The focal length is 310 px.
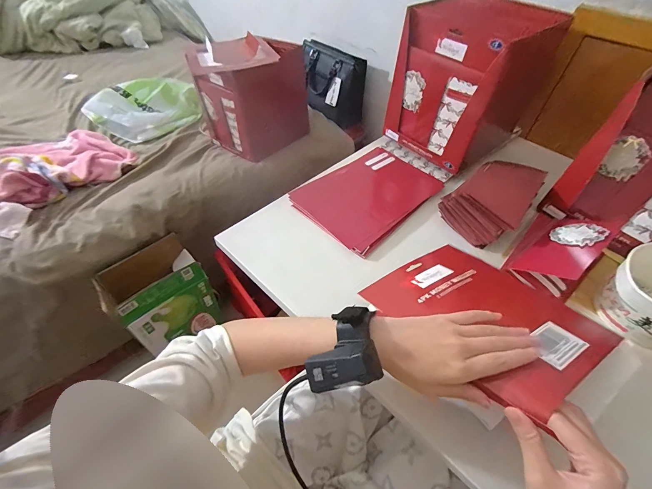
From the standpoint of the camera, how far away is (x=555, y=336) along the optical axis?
321 mm

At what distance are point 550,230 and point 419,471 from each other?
1.385ft

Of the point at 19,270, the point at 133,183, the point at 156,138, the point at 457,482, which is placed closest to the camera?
the point at 457,482

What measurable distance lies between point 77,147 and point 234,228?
0.675m

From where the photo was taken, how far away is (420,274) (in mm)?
432

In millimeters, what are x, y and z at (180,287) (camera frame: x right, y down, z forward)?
(-317, 94, 670)

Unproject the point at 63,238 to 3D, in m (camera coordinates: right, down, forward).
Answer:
(-0.544, -0.012, 0.640)

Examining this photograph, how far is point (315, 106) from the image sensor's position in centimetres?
106.2

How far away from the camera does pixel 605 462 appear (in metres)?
0.220

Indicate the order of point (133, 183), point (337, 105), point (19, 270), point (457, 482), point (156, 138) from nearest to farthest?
point (457, 482)
point (19, 270)
point (133, 183)
point (156, 138)
point (337, 105)

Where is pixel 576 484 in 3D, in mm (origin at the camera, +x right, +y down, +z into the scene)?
(180, 172, 221)

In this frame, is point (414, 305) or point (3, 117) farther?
point (3, 117)

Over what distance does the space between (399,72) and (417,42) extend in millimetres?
66

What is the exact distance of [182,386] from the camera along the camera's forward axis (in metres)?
0.302

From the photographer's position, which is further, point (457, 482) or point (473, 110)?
point (473, 110)

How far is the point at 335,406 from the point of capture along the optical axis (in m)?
0.427

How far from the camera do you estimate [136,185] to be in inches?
29.92

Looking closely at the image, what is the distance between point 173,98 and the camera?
3.346ft

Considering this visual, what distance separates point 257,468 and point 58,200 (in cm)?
77.2

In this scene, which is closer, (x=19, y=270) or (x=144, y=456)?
(x=144, y=456)

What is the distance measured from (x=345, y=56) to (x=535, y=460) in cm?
106.6

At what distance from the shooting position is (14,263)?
599 mm

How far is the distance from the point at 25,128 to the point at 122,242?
71.1cm
